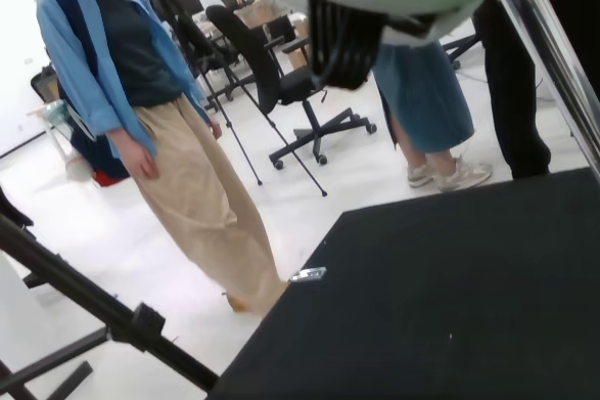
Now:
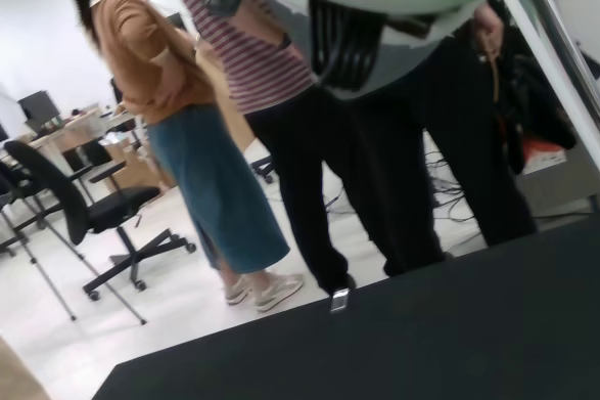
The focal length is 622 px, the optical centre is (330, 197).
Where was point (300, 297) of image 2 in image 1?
hidden
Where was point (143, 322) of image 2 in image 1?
[324, 194]
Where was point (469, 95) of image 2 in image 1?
out of view
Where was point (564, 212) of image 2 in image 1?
out of view
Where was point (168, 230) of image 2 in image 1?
[349, 109]
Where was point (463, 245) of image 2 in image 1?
out of view
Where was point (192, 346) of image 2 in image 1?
[428, 201]
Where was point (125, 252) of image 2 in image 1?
[308, 126]
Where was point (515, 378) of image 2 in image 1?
out of view
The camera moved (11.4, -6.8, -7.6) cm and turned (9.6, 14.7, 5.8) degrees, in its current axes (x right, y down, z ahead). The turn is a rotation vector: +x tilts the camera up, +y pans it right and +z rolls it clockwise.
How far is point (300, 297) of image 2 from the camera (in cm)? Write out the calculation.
Same point in image 1: hidden, so can't triangulate
Estimated depth ≈ 259.4 cm
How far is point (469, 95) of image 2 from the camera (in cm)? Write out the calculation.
Same point in image 1: out of view, so can't triangulate
Estimated depth ≈ 146.7 cm
